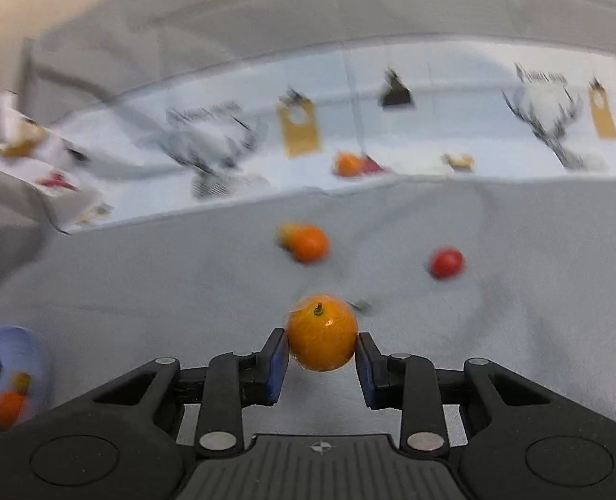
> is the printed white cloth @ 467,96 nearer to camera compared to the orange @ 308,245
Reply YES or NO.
NO.
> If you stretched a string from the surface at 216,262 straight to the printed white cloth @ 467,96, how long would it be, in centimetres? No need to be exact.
48
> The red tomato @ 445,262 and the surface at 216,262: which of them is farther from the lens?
surface at 216,262
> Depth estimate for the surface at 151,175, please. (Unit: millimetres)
581
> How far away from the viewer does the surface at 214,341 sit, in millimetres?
282
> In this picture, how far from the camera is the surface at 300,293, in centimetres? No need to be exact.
32
